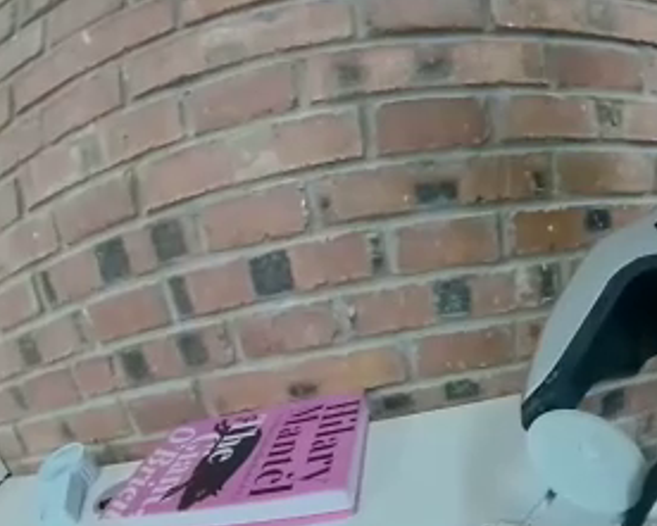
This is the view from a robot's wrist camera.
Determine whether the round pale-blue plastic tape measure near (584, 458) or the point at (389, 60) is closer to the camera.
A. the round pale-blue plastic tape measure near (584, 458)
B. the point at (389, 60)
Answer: A
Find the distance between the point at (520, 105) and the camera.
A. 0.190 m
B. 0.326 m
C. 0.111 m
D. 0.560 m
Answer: B
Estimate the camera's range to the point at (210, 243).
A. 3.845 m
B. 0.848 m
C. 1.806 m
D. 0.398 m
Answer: D
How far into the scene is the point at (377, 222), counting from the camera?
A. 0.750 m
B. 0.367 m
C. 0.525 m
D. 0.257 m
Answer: B
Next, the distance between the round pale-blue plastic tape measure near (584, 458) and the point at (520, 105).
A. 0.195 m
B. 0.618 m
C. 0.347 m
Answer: C
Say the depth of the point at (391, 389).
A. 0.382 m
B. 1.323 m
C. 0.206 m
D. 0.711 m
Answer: A
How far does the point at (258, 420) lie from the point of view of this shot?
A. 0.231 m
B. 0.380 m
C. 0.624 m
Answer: B
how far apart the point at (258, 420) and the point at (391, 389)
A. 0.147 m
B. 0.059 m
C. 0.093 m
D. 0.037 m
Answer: A
